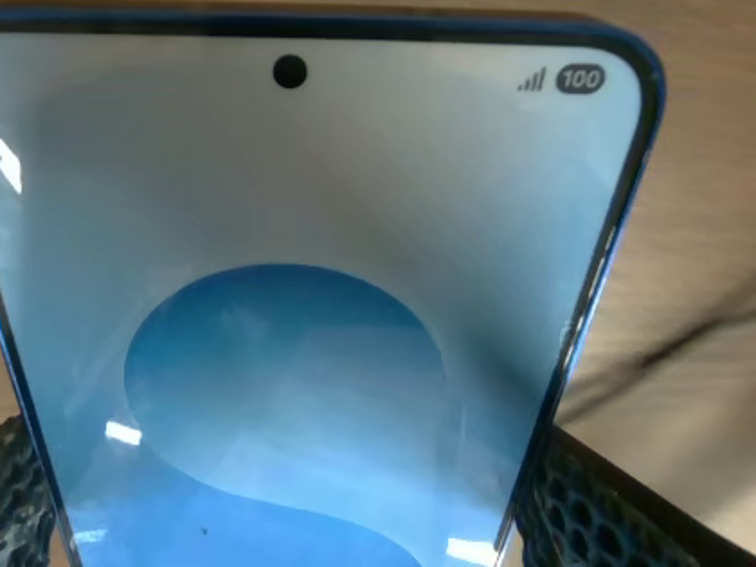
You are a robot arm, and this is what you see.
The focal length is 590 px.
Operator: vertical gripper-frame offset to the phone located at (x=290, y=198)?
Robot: 4.7 cm up
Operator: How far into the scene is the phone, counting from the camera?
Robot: roughly 6.8 cm
